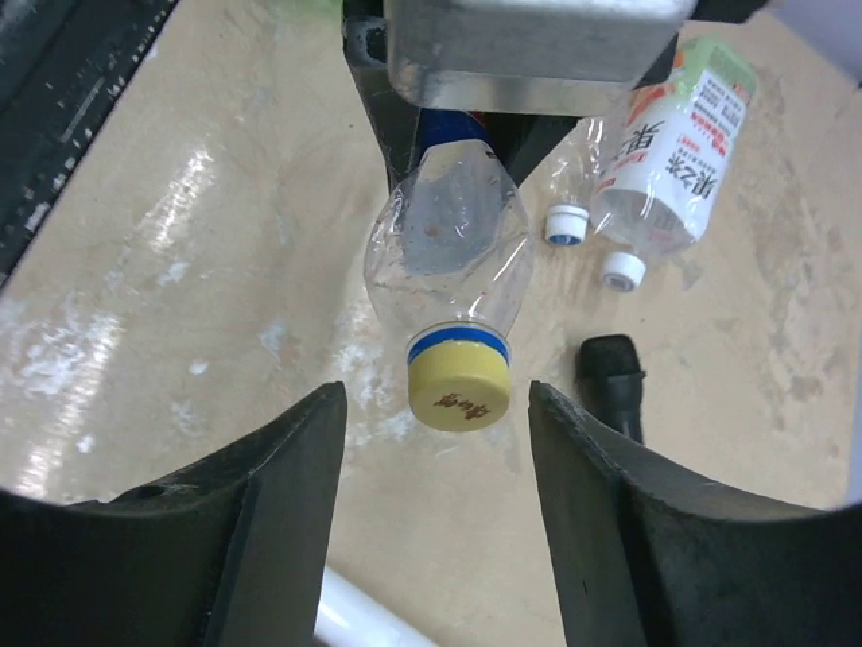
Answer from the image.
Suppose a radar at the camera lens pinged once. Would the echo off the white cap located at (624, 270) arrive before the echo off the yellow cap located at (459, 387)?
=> No
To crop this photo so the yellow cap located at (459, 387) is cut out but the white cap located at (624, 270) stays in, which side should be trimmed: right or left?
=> Left
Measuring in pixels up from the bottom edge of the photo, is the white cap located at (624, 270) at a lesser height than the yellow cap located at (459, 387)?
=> No
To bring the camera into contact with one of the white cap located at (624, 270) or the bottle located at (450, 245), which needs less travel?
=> The bottle
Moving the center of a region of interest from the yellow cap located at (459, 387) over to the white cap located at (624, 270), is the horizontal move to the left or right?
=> Right
